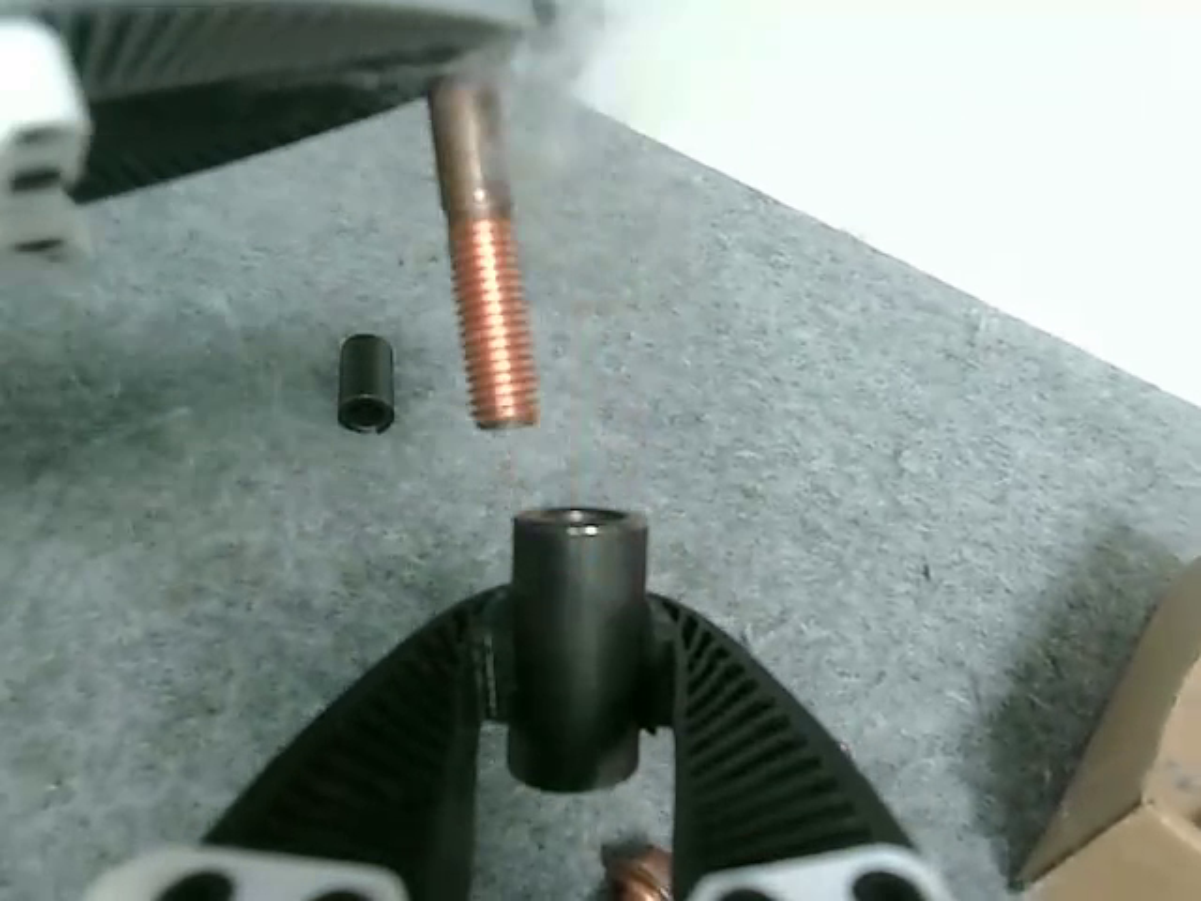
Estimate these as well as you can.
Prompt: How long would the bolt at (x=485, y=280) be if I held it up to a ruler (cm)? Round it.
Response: 5 centimetres

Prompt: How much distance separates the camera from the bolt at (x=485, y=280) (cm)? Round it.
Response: 11 centimetres

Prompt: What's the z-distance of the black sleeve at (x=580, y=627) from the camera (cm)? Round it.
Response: 12 centimetres

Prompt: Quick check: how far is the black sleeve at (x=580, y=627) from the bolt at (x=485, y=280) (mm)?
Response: 49 millimetres

